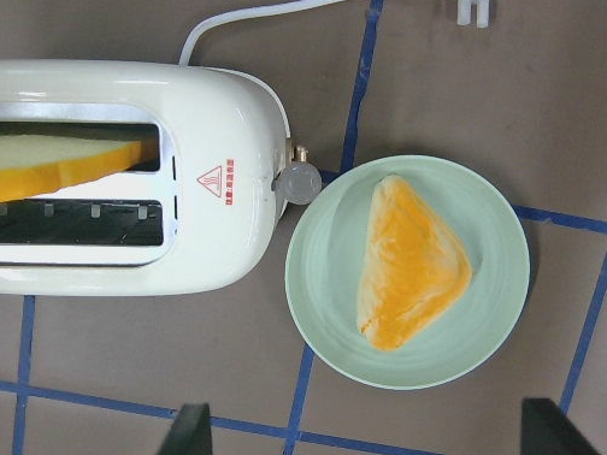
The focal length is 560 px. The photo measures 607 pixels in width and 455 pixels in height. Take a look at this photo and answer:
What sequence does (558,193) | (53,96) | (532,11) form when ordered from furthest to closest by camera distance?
(558,193)
(532,11)
(53,96)

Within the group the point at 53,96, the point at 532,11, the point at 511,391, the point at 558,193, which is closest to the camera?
the point at 53,96

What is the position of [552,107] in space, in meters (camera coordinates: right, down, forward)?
(0.200, -0.096, 0.437)

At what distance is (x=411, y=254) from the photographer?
1.381 ft

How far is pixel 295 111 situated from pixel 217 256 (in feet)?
0.58

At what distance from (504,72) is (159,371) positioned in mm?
386

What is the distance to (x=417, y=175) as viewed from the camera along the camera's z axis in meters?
0.44

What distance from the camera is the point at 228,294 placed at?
0.48m

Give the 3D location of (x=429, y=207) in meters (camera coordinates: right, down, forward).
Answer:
(0.100, -0.016, 0.438)

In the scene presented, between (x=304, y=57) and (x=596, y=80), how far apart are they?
0.767 ft

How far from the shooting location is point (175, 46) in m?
0.44

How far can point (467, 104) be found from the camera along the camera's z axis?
439 mm

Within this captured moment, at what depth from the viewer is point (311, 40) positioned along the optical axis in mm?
431

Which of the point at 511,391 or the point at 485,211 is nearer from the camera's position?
the point at 485,211

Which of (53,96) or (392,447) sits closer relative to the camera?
(53,96)

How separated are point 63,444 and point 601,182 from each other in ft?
1.73

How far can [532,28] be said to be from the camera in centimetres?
42.3

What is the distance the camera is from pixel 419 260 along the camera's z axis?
42.1 centimetres

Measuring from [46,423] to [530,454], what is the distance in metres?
0.50

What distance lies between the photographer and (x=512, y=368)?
0.49 m

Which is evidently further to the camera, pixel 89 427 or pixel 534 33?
pixel 89 427

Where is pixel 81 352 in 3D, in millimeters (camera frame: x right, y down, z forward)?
(-195, 109, 500)

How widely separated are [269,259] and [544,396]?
0.904 ft
